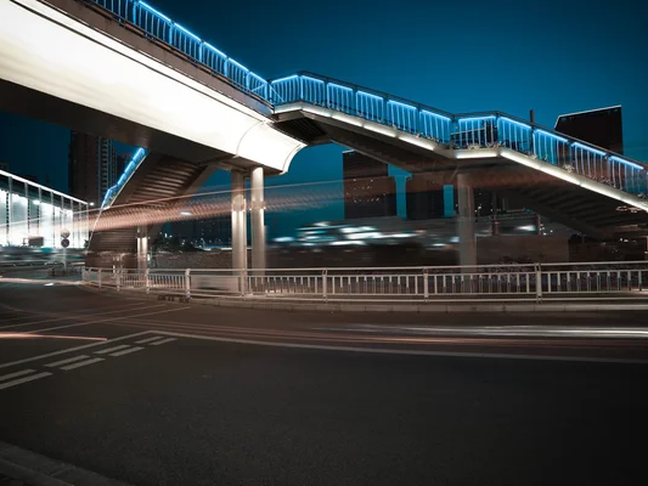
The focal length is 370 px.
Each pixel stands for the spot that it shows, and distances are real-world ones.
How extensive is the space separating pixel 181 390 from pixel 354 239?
18.2 m

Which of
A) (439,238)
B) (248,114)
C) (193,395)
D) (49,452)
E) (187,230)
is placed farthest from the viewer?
(187,230)

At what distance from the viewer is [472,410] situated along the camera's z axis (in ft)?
12.5

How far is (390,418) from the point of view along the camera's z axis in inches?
144

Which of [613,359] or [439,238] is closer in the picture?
[613,359]

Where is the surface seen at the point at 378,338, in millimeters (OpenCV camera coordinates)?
(1058, 1861, 7319)

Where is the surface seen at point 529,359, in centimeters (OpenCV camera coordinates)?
(304, 172, 563)

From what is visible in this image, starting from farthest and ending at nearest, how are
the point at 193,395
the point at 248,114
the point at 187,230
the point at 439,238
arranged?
the point at 187,230
the point at 439,238
the point at 248,114
the point at 193,395

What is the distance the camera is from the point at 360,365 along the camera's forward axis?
546cm

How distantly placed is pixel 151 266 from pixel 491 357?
27824 millimetres

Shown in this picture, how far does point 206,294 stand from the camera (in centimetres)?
1337

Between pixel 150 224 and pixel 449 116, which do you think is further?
pixel 150 224

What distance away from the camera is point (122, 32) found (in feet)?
32.2

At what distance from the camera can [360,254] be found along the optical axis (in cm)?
2213

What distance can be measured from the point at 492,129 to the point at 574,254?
42.9 ft

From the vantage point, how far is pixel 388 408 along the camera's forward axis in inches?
153

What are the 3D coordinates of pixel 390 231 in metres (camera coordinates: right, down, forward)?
(3.85, -0.68, 21.79)

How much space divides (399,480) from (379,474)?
0.48 feet

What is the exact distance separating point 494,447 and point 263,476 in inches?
72.7

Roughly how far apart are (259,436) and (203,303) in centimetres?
1059

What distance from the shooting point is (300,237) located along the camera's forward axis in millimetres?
23124

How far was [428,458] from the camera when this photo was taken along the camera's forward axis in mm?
2906

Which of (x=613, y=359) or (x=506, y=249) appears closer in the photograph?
(x=613, y=359)
